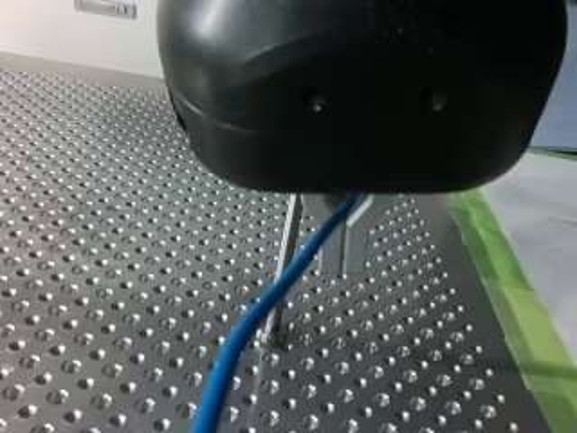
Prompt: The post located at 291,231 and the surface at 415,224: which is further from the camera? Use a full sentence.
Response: Between the post located at 291,231 and the surface at 415,224, the object deeper in the scene is the surface at 415,224.

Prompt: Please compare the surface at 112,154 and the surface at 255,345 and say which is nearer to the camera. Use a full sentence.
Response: Of the surface at 112,154 and the surface at 255,345, the shallower in depth is the surface at 255,345.

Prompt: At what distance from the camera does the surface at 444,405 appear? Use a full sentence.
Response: The surface at 444,405 appears at a camera distance of 29.4 cm.

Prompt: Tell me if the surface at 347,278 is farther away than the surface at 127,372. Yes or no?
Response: Yes

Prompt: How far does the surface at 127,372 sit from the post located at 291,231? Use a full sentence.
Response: The segment joining the post located at 291,231 and the surface at 127,372 has a length of 10.9 cm.

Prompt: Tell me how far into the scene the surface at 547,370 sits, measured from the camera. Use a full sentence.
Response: The camera sees the surface at 547,370 at a depth of 33.3 cm.

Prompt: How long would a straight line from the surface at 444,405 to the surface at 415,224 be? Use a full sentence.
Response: The actual distance between the surface at 444,405 and the surface at 415,224 is close to 20.6 cm.

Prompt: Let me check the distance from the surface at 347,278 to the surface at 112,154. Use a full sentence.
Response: Going straight from the surface at 347,278 to the surface at 112,154 covers 24.7 cm.

